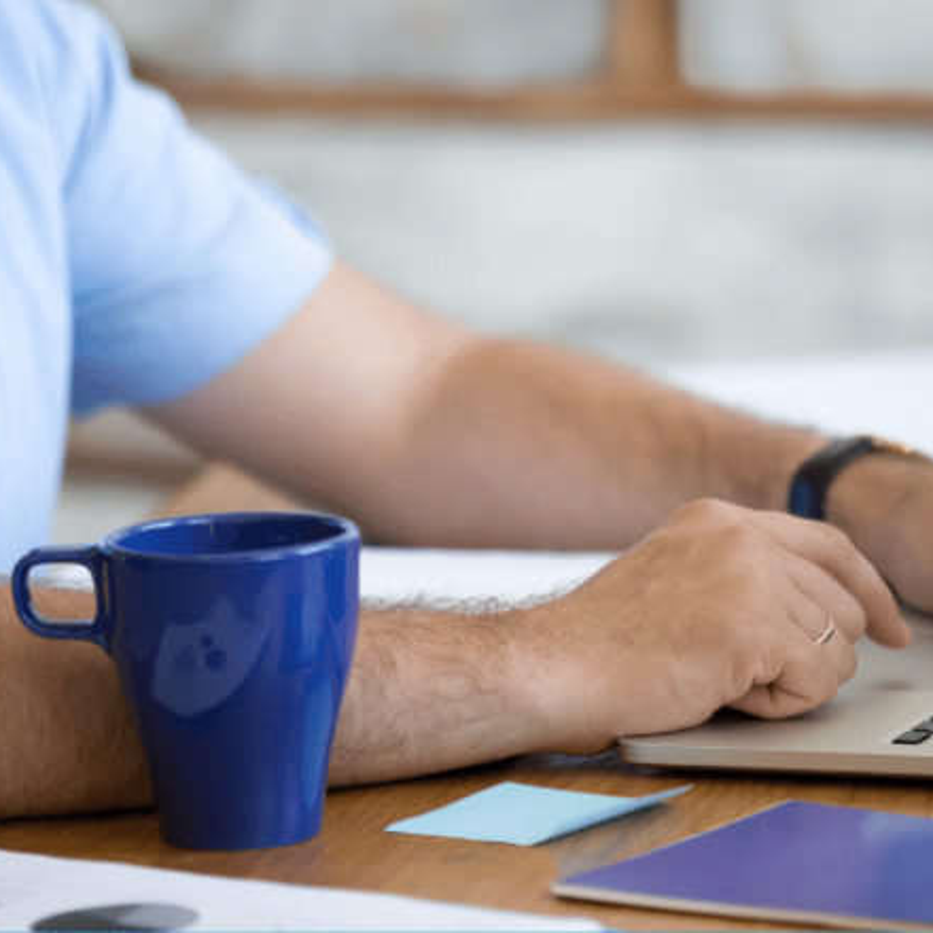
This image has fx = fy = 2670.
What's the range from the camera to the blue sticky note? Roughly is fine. Roughly 843 millimeters.
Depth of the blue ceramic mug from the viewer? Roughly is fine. Roughly 789 millimeters from the viewpoint.
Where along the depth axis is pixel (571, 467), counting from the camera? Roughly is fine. The camera is 1315 millimeters from pixel (571, 467).
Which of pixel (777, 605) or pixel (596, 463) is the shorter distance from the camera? It's pixel (777, 605).
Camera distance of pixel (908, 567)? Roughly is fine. Depth: 1087 millimeters.
